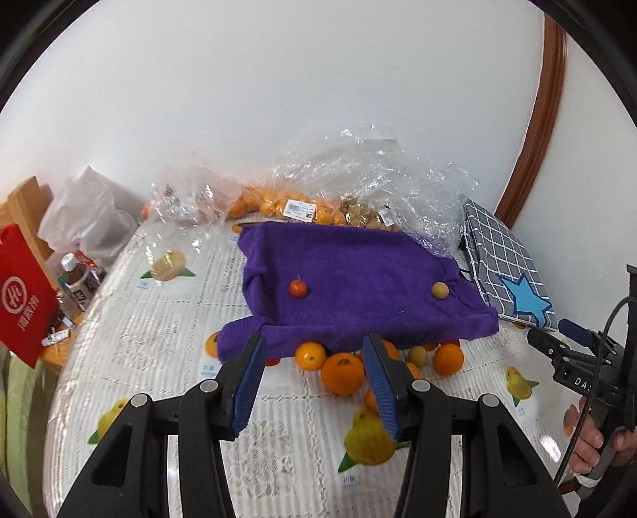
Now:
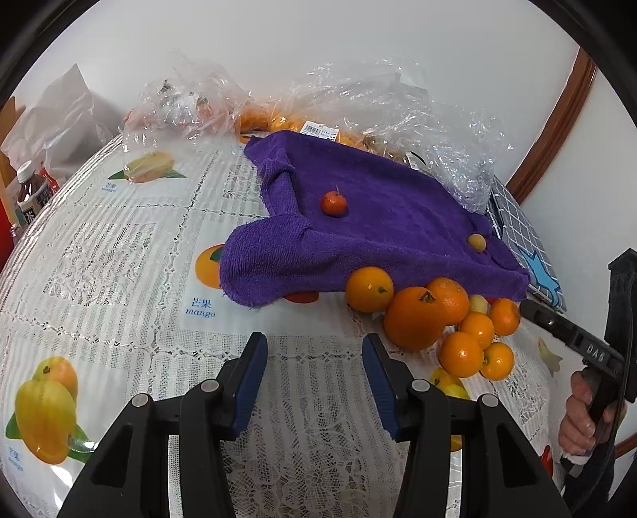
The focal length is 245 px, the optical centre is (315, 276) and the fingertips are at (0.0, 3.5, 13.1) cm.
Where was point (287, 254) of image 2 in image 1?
[251, 341]
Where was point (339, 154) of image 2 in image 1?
[312, 233]
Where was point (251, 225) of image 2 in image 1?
[231, 323]
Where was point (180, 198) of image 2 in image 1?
[193, 295]
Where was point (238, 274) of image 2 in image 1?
[226, 353]
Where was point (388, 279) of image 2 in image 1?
[318, 351]
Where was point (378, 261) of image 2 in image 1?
[315, 338]
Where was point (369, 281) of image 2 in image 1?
[305, 352]
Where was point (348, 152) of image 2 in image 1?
[321, 230]
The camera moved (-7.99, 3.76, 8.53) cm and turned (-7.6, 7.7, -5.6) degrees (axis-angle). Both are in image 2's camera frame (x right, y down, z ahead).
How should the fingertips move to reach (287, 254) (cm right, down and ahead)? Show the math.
Match in image 1: (251, 341)
Lens distortion: too large to triangulate
Depth ≈ 13.2 cm
Right of the camera = (x - centre x) · depth / focal length = (287 - 315) · 13.2 / 245 = -1.5 cm
Down from the camera = (y - centre y) · depth / focal length = (254 - 276) · 13.2 / 245 = -1.2 cm
From the fingertips = (right, down, depth) - fingertips = (-1.5, -1.2, 13.2) - (0.0, 3.5, 13.1) = (-1.5, -4.7, 0.1) cm
Would closing now pinch that exact spot? no
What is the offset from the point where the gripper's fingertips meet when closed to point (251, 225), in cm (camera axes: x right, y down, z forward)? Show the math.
Match in image 1: (231, 323)
Lens distortion: too large to triangulate
Depth ≈ 13.5 cm
Right of the camera ≈ -3.7 cm
Down from the camera ≈ -2.9 cm
From the fingertips = (right, down, depth) - fingertips = (-3.7, -2.9, 13.5) - (0.0, 3.5, 13.1) = (-3.7, -6.4, 0.4) cm
Would closing now pinch that exact spot? no
